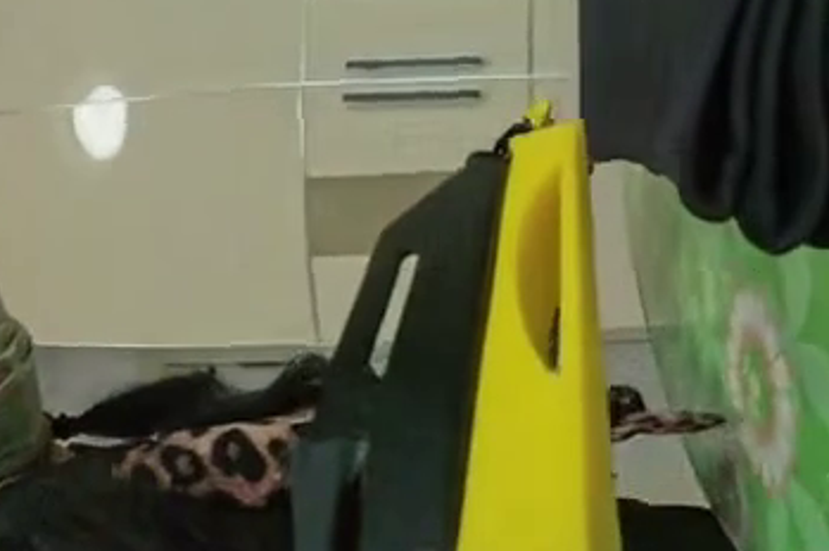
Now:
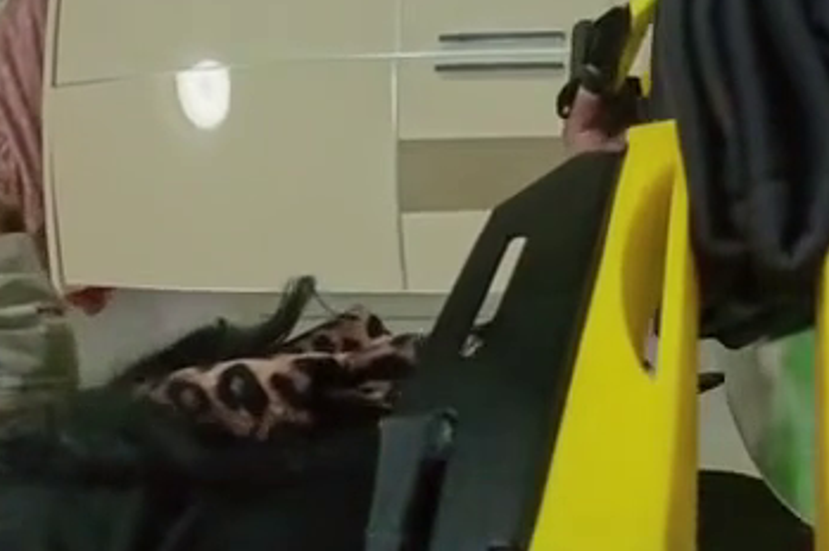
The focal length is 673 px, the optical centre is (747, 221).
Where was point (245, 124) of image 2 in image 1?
[142, 160]
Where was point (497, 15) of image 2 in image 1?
[408, 39]
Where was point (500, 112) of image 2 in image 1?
[411, 145]
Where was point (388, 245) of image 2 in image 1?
[298, 291]
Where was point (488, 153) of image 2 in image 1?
[399, 188]
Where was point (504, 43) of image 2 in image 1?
[416, 71]
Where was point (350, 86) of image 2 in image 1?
[251, 119]
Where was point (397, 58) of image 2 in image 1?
[303, 87]
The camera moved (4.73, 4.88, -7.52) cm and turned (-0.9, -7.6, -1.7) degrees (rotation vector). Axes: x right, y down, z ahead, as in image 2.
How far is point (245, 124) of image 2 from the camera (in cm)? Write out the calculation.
Match in image 1: (142, 160)
Lens distortion: too large to triangulate
Depth by eye: about 136.5 cm
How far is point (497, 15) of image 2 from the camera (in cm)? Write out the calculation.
Match in image 1: (408, 39)
Lens distortion: too large to triangulate
Depth by eye: about 142.6 cm
